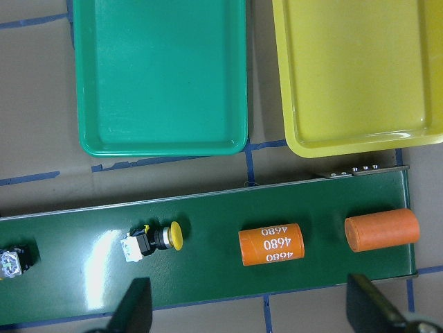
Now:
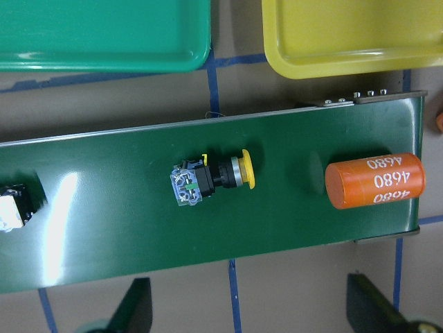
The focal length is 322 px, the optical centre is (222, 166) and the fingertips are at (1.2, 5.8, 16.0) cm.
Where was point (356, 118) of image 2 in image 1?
[357, 186]
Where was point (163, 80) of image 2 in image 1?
[215, 160]
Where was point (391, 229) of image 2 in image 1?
[398, 272]
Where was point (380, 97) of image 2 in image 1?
[372, 171]
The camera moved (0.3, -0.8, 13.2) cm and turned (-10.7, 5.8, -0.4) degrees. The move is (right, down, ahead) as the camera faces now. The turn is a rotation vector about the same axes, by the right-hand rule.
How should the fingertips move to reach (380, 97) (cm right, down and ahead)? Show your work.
Match in image 1: (372, 171)
Lens distortion: small
Corrected for the turn = (372, 171) rotated by (10.7, -5.8, 0.4) degrees = (336, 112)
Disparity in x = 336 − 380 = -44 px
Pixels from centre = 336 − 222 = 114 px
Depth = (focal length × move right − pixels from centre × move ahead) ÷ disparity = (322 × 0.3 − 114 × 13.2) ÷ (-44) = (96.6 − 1504.8) ÷ (-44) = -1408.2 ÷ (-44) = 32.0 cm
Right of the camera = (x − centre x) × depth ÷ focal length = (380 − 222) × 32.0 ÷ 322 = 15.7 cm
Down from the camera = (y − centre y) × depth ÷ focal length = (97 − 166) × 32.0 ÷ 322 = -6.9 cm
Offset = (right, down, depth) − fingertips = (15.7, -6.9, 32.0) − (1.2, 5.8, 16.0) = (14.5, -12.7, 16.0) cm
Between the fingers? no
